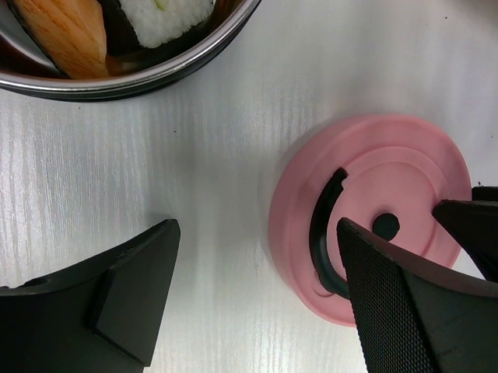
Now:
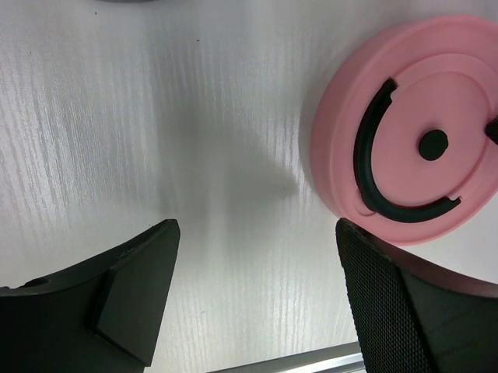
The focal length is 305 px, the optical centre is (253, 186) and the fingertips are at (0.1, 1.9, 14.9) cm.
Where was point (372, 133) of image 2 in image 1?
[326, 218]
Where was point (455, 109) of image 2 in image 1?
[404, 195]
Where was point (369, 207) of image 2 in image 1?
[326, 288]
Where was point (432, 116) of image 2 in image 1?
[383, 201]
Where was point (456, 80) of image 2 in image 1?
[403, 169]
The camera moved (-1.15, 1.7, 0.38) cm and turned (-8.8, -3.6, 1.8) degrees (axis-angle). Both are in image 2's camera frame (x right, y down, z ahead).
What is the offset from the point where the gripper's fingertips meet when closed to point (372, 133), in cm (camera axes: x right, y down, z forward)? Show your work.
Same point in image 1: (326, 218)
Lens distortion: small
With the camera's turn undone = (326, 218) rotated by (8.8, 3.6, -1.8) degrees = (347, 169)
Parallax in y = 169 − 133 = 36 px
Pixels from centre = 169 − 186 = -17 px
Depth = (focal length × move down − pixels from centre × move ahead) / parallax = (305 × 1.7 − (-17) × 0.38) / 36 = (518.5 − (-6.46)) / 36 = 524.96 / 36 = 14.6 cm
Right of the camera = (x − centre x) × depth / focal length = (372 − 253) × 14.6 / 305 = 5.7 cm
Down from the camera = (y − centre y) × depth / focal length = (133 − 186) × 14.6 / 305 = -2.5 cm
Offset = (right, down, depth) − fingertips = (5.7, -2.5, 14.6) − (0.1, 1.9, 14.9) = (5.6, -4.4, -0.3) cm
Is that point where the fingertips would close? no
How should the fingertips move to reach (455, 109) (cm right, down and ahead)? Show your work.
Same point in image 1: (404, 195)
Lens distortion: small
With the camera's turn undone = (404, 195) rotated by (8.8, 3.6, -1.8) degrees = (430, 142)
Parallax in y = 142 − 109 = 33 px
Pixels from centre = 142 − 186 = -44 px
Depth = (focal length × move down − pixels from centre × move ahead) / parallax = (305 × 1.7 − (-44) × 0.38) / 33 = (518.5 − (-16.72)) / 33 = 535.22 / 33 = 16.2 cm
Right of the camera ≈ 10.9 cm
Down from the camera ≈ -4.2 cm
Offset = (right, down, depth) − fingertips = (10.9, -4.2, 16.2) − (0.1, 1.9, 14.9) = (10.8, -6.1, 1.3) cm
Is that point where the fingertips would close? no
